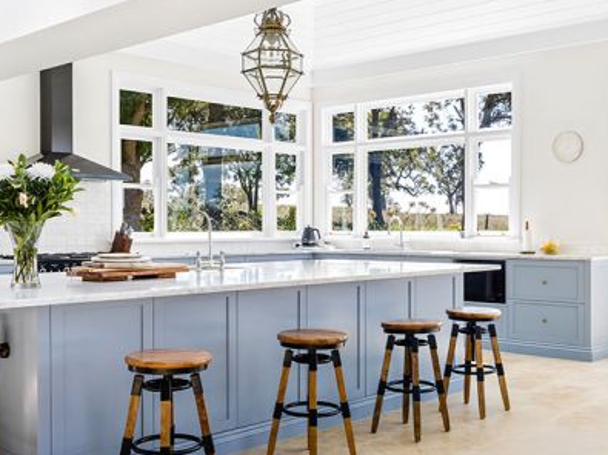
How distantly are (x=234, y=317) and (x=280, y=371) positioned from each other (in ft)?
1.65

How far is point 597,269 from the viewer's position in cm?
688

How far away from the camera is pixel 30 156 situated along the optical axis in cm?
712

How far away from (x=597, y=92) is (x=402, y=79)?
2.24m

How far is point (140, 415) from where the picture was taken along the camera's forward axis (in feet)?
12.1

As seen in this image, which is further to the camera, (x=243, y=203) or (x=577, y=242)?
(x=243, y=203)

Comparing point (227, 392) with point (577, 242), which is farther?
point (577, 242)

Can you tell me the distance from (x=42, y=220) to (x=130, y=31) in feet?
5.14

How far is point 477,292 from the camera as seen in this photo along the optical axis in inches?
298

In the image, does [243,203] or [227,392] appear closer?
[227,392]

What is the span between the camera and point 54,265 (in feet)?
20.9

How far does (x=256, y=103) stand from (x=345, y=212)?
173 centimetres

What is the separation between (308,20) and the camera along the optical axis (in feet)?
29.2

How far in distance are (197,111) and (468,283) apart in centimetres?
343

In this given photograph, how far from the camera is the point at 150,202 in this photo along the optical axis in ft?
26.5

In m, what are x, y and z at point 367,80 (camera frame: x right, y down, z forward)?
(0.74, -1.71, 9.17)

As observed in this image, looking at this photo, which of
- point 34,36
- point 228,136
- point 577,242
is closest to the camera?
point 34,36

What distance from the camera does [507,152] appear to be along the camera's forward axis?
8.11 m

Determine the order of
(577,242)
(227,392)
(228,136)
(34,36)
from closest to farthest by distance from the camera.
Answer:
(227,392) → (34,36) → (577,242) → (228,136)

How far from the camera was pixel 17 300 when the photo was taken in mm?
3025

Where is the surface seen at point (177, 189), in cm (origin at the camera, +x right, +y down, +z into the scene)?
(-134, -40, 831)

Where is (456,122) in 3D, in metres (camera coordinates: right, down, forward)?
(1.65, -1.14, 8.50)

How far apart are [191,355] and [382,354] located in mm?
2030
